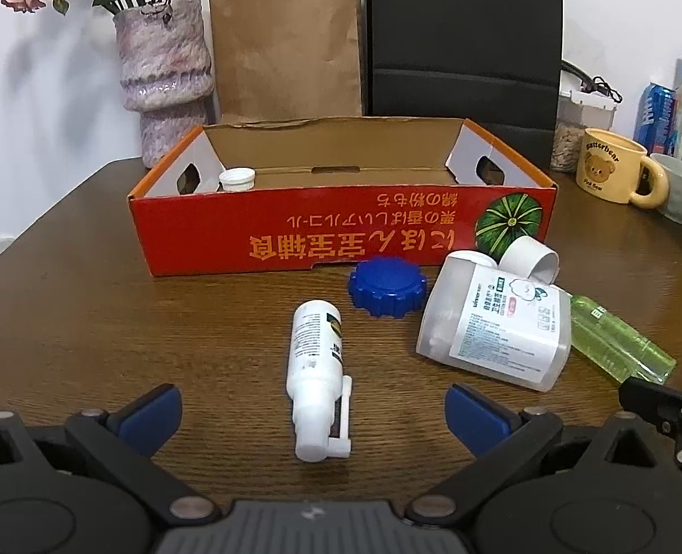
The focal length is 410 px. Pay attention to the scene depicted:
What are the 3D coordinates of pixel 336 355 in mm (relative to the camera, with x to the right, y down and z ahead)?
(-2, 41, 214)

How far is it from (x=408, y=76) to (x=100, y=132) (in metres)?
0.537

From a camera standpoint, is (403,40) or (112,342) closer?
(112,342)

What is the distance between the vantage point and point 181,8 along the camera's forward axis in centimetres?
42.8

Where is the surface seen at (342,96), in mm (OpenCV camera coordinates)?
(4, -245, 526)

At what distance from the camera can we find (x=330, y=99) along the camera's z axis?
527 mm

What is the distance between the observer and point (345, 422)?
19.2 centimetres

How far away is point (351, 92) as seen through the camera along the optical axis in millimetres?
524

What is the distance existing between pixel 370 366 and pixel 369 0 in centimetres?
44.7

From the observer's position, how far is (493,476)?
68 millimetres

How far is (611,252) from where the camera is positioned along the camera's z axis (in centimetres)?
35.7

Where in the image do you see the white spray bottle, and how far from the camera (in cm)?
(317, 359), 20.6 cm

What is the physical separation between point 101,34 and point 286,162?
424mm

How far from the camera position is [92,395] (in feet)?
0.699

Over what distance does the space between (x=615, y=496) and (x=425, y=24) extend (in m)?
0.525

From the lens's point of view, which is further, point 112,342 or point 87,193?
point 87,193

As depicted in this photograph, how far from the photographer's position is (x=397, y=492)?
17.2cm

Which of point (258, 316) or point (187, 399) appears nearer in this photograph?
point (187, 399)
